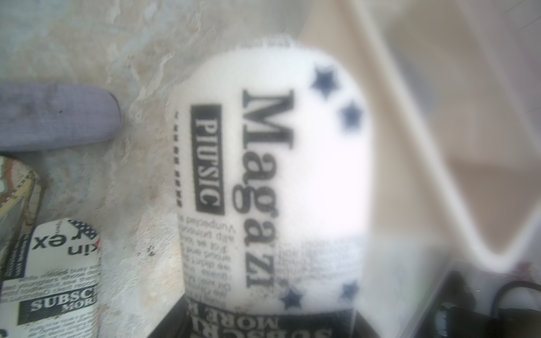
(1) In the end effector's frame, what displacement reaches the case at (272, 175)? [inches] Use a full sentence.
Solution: In the tool frame, the case at (272, 175) is offset from the fingertips by 0.1 in right, 2.4 in up and 0.4 in back.
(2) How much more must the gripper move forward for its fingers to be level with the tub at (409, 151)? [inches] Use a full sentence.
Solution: Along where the gripper points, the separation between its tips and the tub at (409, 151) is 3.8 in.
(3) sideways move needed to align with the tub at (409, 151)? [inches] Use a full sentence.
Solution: Centering the tool tip on the tub at (409, 151) calls for a sideways translation of 5.1 in right.
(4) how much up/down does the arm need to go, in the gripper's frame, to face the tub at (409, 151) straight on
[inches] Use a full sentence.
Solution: The gripper-frame vertical offset from the gripper line to the tub at (409, 151) comes out to 1.3 in up.
